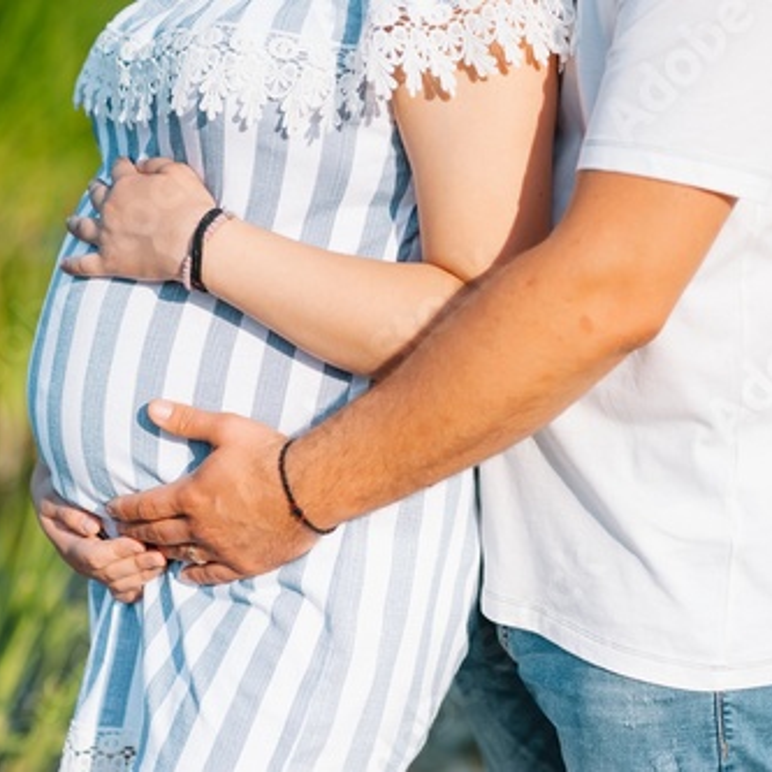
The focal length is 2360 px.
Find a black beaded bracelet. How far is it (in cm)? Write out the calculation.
Location: (290, 494)
Opposite edges: (279, 450), (318, 534)
Apparent size = √((318 − 279)² + (534 − 450)²) = 93 px
Real size ≈ 6.6 cm
Distance = focal length × real size / apparent size = 2360 × 6.6 / 93 = 167.5 cm
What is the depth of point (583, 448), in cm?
169.2
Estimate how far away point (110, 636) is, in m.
1.861
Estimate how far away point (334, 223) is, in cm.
172.0
